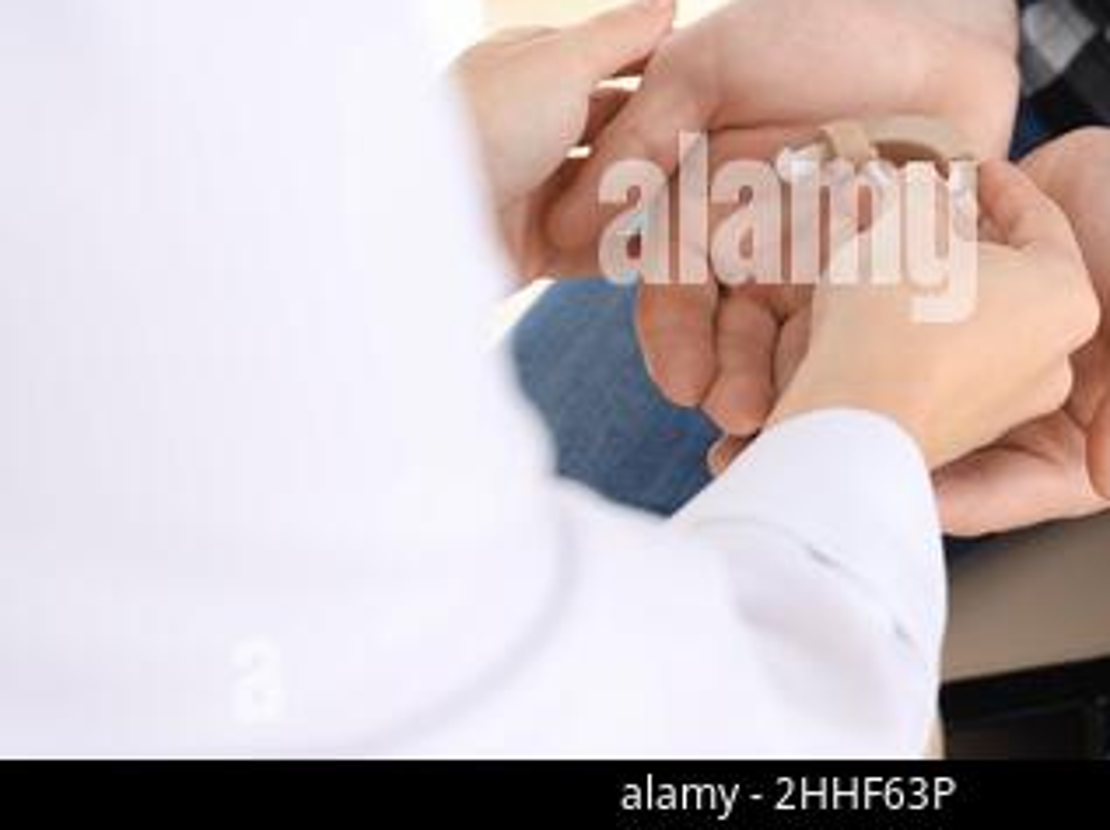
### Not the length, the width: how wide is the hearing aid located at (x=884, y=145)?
Best guess: 0.6in.

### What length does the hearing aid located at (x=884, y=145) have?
Looks like 2.4in.

